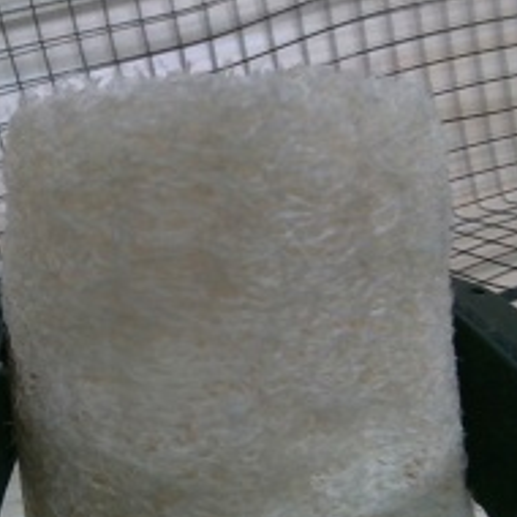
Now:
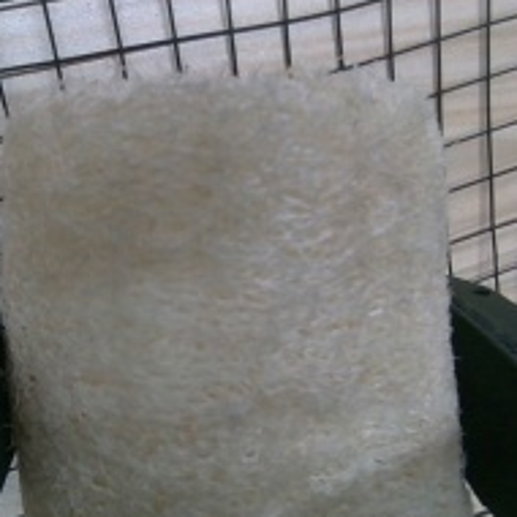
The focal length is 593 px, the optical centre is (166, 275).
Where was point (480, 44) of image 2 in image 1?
hidden
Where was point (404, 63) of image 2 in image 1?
hidden
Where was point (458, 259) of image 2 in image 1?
hidden
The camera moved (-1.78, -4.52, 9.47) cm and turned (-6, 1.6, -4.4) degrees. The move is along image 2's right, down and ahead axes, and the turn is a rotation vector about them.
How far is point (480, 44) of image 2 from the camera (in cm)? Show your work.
Match in image 1: hidden, so can't triangulate
Depth by eye ≈ 14.3 cm
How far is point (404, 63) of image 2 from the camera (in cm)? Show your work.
Match in image 1: hidden, so can't triangulate
Depth by eye ≈ 14.1 cm
